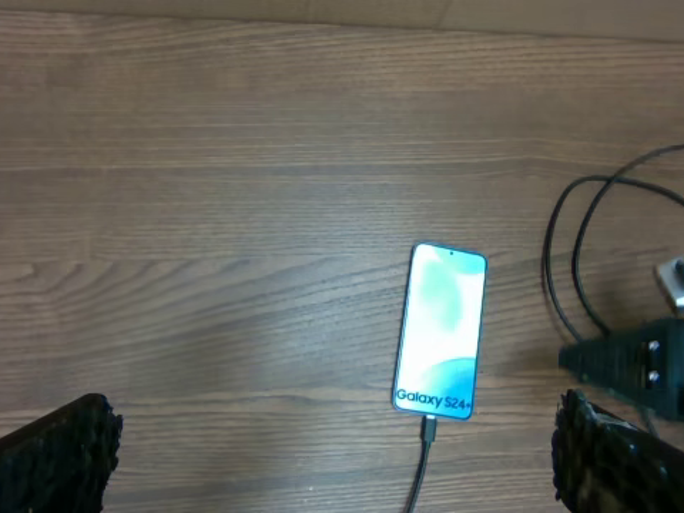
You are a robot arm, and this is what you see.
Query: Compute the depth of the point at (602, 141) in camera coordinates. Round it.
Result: About 0.52m.
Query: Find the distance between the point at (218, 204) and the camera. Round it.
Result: Depth: 0.44m.
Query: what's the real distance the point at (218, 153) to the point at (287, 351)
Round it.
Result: Somewhere around 0.20m.
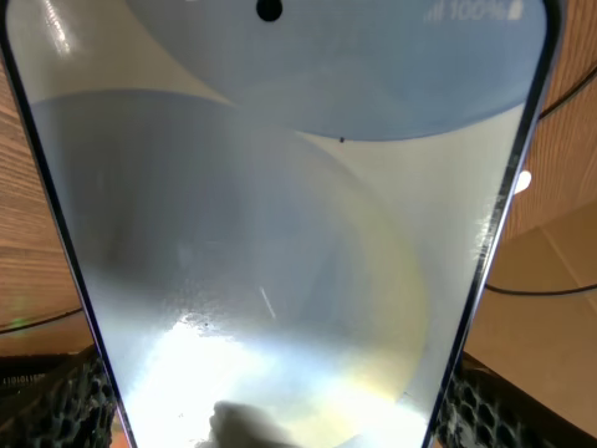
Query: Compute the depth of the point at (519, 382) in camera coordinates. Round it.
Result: About 0.66m.
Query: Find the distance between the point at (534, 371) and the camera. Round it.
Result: Depth: 0.65m.
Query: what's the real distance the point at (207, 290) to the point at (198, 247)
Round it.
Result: Somewhere around 0.01m.
